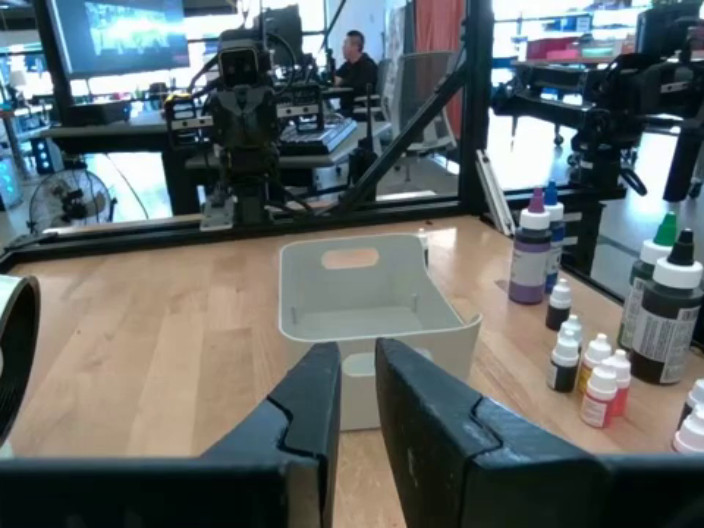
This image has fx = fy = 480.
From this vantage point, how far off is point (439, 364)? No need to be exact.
0.32 m

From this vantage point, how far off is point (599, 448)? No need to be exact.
0.33 m

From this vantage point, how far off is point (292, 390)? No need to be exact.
0.08 m

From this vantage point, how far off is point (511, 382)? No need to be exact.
0.40 m

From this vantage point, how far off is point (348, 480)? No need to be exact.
0.31 m

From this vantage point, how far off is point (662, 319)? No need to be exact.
0.37 m

